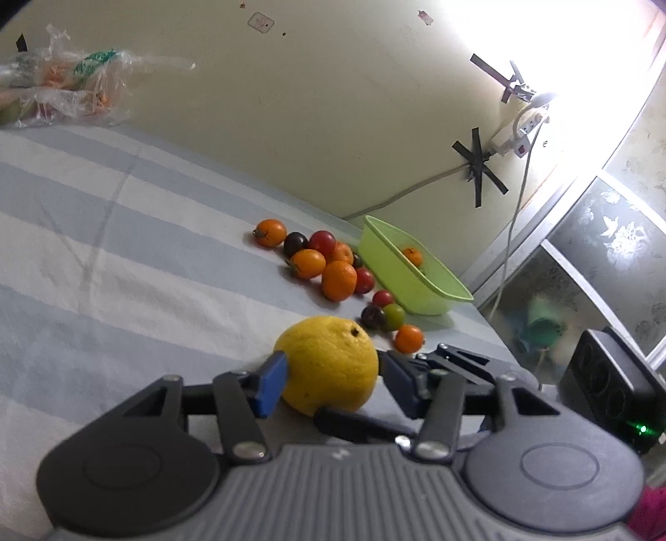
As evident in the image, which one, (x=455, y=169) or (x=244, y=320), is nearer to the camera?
(x=244, y=320)

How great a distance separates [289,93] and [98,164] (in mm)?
287

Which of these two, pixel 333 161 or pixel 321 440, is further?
pixel 333 161

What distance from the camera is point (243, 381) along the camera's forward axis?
98 millimetres

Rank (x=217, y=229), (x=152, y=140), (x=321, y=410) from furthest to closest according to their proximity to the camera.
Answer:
1. (x=152, y=140)
2. (x=217, y=229)
3. (x=321, y=410)

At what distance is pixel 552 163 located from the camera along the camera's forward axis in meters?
0.647

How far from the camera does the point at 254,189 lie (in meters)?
0.415

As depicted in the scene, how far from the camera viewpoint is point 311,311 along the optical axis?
0.868 ft

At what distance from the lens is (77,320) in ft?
0.388

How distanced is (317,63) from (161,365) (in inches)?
17.09

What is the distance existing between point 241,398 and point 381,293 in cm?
27.0

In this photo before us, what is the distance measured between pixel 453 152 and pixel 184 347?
1.915ft

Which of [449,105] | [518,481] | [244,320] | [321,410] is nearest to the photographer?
[518,481]

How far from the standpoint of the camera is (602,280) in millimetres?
554

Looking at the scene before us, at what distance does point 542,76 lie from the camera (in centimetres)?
45.9

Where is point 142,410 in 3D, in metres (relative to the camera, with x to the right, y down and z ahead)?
(-0.053, 0.034, 0.065)

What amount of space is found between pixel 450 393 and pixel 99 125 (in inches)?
17.57

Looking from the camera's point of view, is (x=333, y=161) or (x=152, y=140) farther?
(x=333, y=161)

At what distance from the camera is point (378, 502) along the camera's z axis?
0.042m

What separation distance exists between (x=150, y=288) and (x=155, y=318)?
2.4cm

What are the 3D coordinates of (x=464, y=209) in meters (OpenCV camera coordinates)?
(0.289, -0.171, 0.666)

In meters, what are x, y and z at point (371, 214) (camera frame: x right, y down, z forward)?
(0.062, -0.135, 0.595)

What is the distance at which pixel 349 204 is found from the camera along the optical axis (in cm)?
56.3
